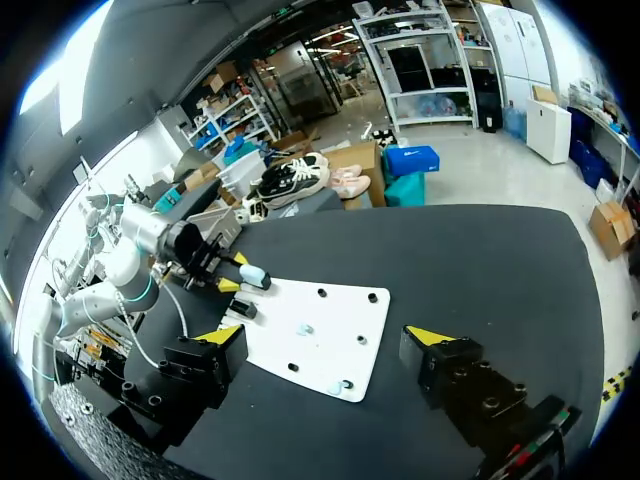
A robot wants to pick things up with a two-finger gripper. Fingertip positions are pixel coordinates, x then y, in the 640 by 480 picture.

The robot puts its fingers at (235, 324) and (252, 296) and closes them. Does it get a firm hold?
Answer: Yes

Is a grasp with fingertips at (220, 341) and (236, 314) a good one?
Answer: No

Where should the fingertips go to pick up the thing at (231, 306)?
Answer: [[238, 325], [254, 296]]

